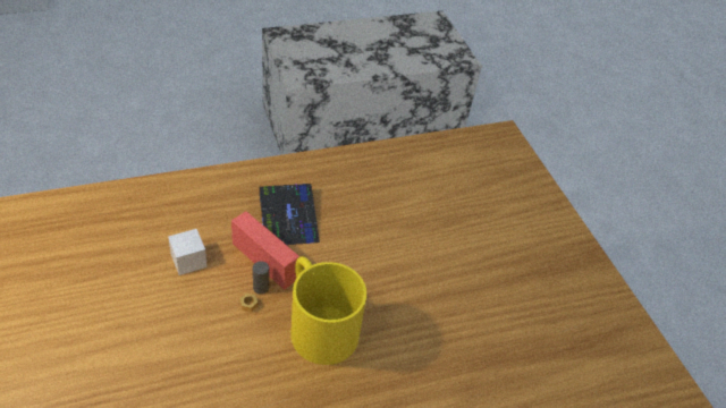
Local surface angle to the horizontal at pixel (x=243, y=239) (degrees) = 89
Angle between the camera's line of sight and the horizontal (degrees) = 47
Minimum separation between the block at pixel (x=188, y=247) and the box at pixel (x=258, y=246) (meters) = 0.04
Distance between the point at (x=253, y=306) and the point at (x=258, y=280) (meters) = 0.03
